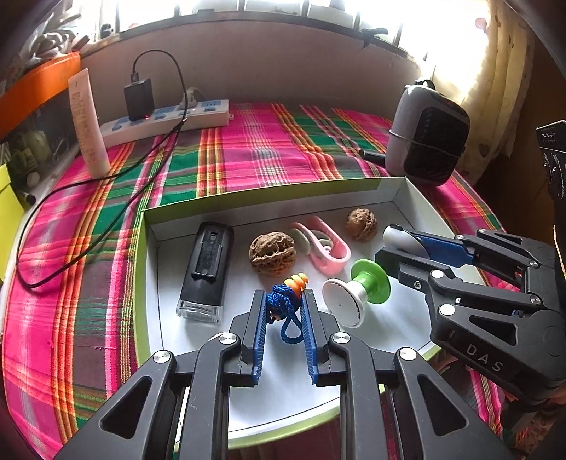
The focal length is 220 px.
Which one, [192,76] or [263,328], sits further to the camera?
[192,76]

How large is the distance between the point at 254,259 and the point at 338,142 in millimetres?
250

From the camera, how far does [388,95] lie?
461 mm

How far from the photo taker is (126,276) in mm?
132

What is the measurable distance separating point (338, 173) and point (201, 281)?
0.637ft

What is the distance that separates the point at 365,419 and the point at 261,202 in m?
0.147

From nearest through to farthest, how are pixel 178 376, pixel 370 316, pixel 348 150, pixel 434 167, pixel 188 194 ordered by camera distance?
pixel 178 376, pixel 370 316, pixel 188 194, pixel 434 167, pixel 348 150

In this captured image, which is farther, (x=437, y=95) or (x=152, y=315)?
(x=437, y=95)

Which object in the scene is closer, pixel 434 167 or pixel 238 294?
pixel 238 294

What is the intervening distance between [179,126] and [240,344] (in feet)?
0.957

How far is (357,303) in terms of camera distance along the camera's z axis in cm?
10.8

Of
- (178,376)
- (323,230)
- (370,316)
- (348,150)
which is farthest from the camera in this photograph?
(348,150)

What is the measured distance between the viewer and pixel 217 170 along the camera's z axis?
21.7 cm

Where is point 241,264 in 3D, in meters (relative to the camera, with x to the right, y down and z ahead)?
(-0.029, 0.017, 0.150)

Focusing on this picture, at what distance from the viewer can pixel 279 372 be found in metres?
0.109

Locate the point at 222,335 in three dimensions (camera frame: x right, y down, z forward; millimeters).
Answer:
(-24, 38, 80)

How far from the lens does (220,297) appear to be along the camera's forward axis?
0.117 meters

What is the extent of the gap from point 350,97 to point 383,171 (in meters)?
0.345

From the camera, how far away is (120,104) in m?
0.310

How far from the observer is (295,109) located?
0.378m

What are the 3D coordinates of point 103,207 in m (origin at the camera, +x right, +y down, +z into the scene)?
(-0.188, -0.034, 0.169)

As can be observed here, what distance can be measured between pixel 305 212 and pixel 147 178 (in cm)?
17.6

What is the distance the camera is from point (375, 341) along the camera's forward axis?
0.125 metres
